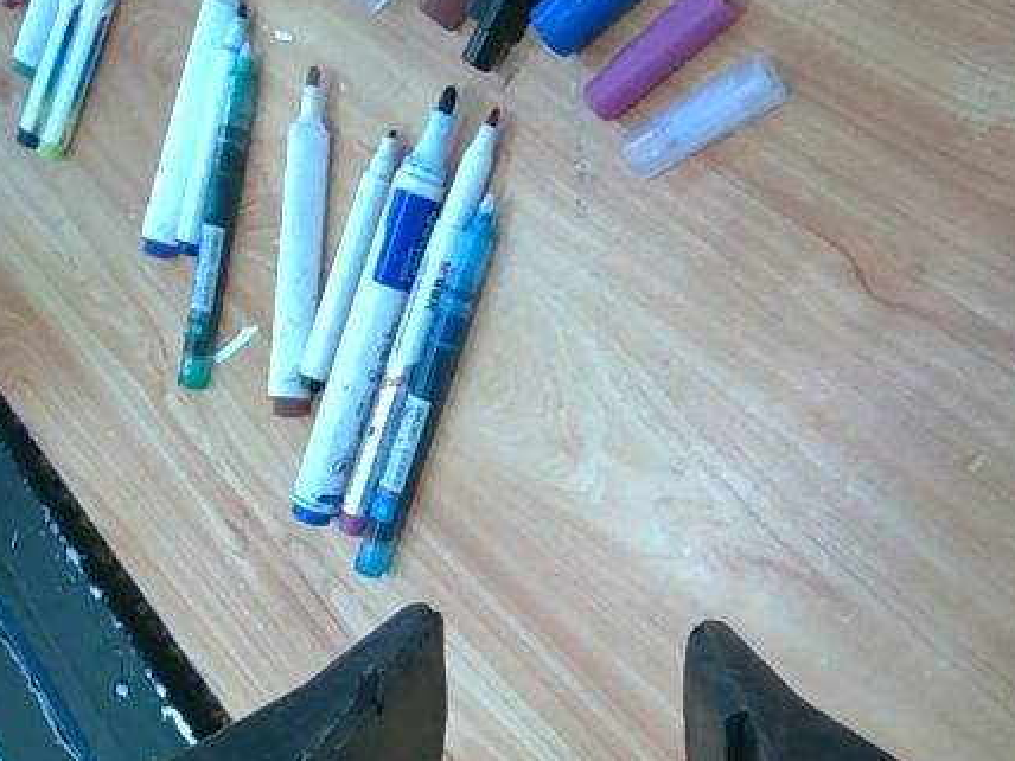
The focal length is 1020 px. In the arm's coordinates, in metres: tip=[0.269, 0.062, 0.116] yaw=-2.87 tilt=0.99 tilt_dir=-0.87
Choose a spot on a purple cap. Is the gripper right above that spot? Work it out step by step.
Purple cap: pixel (698, 15)
Going straight down, the gripper lands at: (822, 584)
Error right in the picture ≈ -0.026 m
Error up in the picture ≈ 0.135 m
Picture right, in the arm's axes = (cos(yaw), sin(yaw)) = (cos(-2.87), sin(-2.87)) = (-0.963, -0.268)
Picture up, in the arm's axes = (-sin(yaw), cos(yaw)) = (0.268, -0.963)
Move = error right * picture right + error up * picture up = -0.026 * (-0.963, -0.268) + 0.135 * (0.268, -0.963) = (0.061, -0.123) m
Target = tip + move = (0.269, 0.062) + (0.061, -0.123) = (0.330, -0.061) m
Distance to move = sqrt(0.061^2 + (-0.123)^2) = 0.137 m
Lined up (within 0.02 m)? 0.137 >= 0.02, so no
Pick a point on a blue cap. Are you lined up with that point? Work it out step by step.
Blue cap: pixel (586, 20)
Going straight down, the gripper lands at: (822, 584)
Error right in the picture ≈ -0.057 m
Error up in the picture ≈ 0.142 m
Picture right, in the arm's axes = (cos(yaw), sin(yaw)) = (cos(-2.87), sin(-2.87)) = (-0.963, -0.268)
Picture up, in the arm's axes = (-sin(yaw), cos(yaw)) = (0.268, -0.963)
Move = error right * picture right + error up * picture up = -0.057 * (-0.963, -0.268) + 0.142 * (0.268, -0.963) = (0.093, -0.121) m
Target = tip + move = (0.269, 0.062) + (0.093, -0.121) = (0.362, -0.059) m
Distance to move = sqrt(0.093^2 + (-0.121)^2) = 0.153 m
Lined up (within 0.02 m)? 0.153 >= 0.02, so no
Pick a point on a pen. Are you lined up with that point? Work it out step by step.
Pen: pixel (231, 152)
Going straight down, the gripper lands at: (822, 584)
Error right in the picture ≈ -0.212 m
Error up in the picture ≈ 0.140 m
Picture right, in the arm's axes = (cos(yaw), sin(yaw)) = (cos(-2.87), sin(-2.87)) = (-0.963, -0.268)
Picture up, in the arm's axes = (-sin(yaw), cos(yaw)) = (0.268, -0.963)
Move = error right * picture right + error up * picture up = -0.212 * (-0.963, -0.268) + 0.140 * (0.268, -0.963) = (0.242, -0.078) m
Target = tip + move = (0.269, 0.062) + (0.242, -0.078) = (0.511, -0.016) m
Distance to move = sqrt(0.242^2 + (-0.078)^2) = 0.254 m
Lined up (within 0.02 m)? 0.254 >= 0.02, so no
